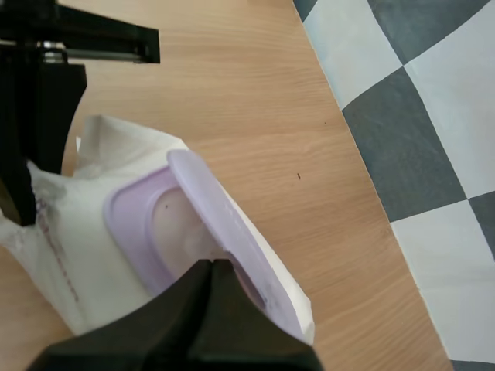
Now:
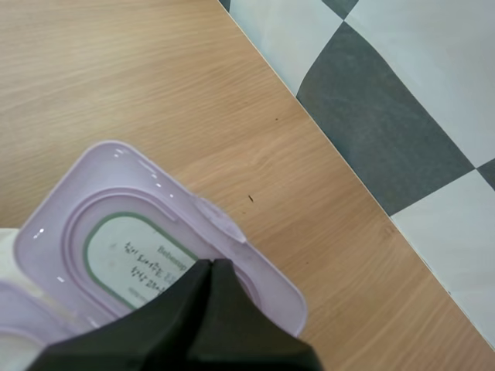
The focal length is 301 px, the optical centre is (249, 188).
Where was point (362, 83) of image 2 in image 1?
[401, 116]
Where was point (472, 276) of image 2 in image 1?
[440, 278]
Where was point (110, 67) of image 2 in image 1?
[211, 39]
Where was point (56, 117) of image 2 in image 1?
[168, 65]
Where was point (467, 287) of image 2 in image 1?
[433, 286]
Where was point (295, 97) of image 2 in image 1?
[341, 111]
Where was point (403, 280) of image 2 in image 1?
[390, 270]
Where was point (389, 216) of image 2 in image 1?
[390, 221]
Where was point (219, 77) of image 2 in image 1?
[289, 76]
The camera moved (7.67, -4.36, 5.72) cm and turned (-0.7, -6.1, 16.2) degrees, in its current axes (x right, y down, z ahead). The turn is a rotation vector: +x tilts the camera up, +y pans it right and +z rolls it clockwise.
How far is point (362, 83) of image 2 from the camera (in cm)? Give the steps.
In image 1: (401, 116)
Lens distortion: small
Corrected for the turn = (401, 116) rotated by (0.7, 6.1, -16.2) degrees = (415, 61)
Parallax in x = 415 - 362 = 53 px
Pixels from centre = 415 - 249 = 166 px
Depth = (focal length * move right - pixels from centre * move ahead) / parallax = (301 * 7.67 - 166 * 5.72) / 53 = (2308.67 - 949.52) / 53 = 1359.15 / 53 = 25.6 cm
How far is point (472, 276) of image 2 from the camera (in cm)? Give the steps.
In image 1: (440, 278)
Lens distortion: small
Corrected for the turn = (440, 278) rotated by (0.7, 6.1, -16.2) degrees = (507, 215)
Parallax in y = 215 - 276 = -61 px
Pixels from centre = 215 - 188 = 27 px
Depth = (focal length * move down - pixels from centre * move ahead) / parallax = (301 * (-4.36) - 27 * 5.72) / (-61) = (-1312.36 - 154.44) / (-61) = -1466.8 / (-61) = 24.0 cm
